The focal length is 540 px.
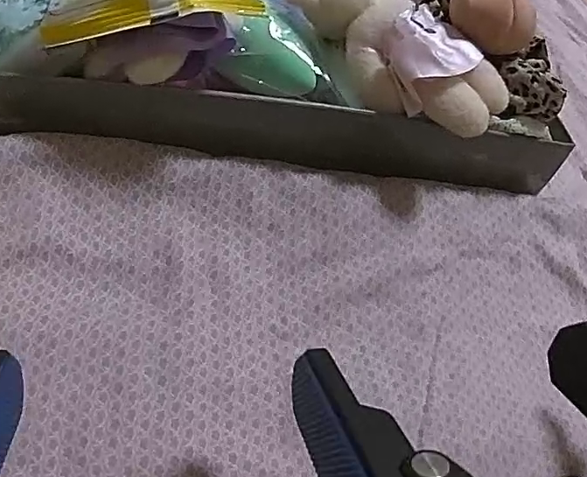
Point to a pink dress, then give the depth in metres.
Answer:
(402, 38), 0.210 metres

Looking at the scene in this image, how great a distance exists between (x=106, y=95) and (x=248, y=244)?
0.252 ft

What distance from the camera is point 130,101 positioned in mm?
186

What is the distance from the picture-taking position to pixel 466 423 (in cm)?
18.5

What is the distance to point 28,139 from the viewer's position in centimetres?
18.0

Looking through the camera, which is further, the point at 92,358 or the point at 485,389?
the point at 485,389

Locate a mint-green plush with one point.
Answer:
(262, 55)

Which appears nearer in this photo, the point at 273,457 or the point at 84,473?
the point at 84,473

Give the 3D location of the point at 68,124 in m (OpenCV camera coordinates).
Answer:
(-0.085, -0.044, 0.189)

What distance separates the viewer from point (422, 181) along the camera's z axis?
0.805 feet

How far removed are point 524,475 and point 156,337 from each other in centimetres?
14.7

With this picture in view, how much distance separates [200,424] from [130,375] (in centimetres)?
2.7

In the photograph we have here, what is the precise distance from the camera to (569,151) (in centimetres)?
25.6

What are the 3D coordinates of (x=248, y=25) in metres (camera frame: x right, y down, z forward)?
(-0.016, -0.088, 0.212)

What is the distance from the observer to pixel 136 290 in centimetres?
17.6

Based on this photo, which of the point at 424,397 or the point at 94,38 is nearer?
the point at 94,38

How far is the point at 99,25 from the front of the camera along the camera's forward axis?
0.518 ft

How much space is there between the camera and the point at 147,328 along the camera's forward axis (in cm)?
17.0

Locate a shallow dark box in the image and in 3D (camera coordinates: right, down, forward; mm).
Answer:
(236, 127), at (-21, -43, 204)

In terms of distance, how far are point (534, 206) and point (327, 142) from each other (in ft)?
0.408

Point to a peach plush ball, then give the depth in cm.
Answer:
(490, 13), 21.3 cm
